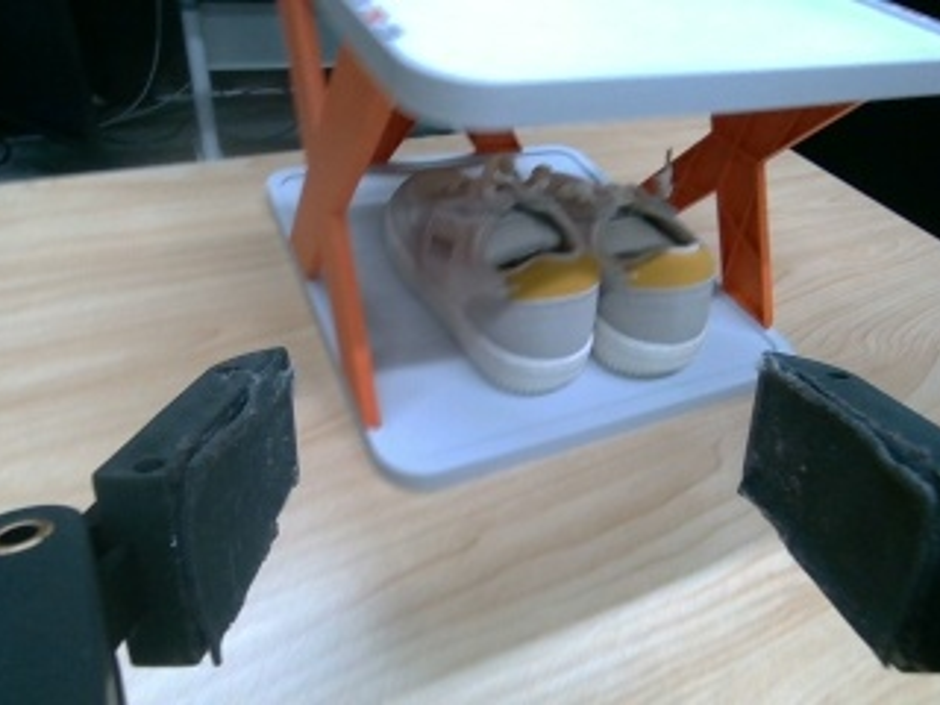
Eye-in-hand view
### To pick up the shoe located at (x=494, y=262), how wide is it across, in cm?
7.8

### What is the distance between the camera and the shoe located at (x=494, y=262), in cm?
28.5

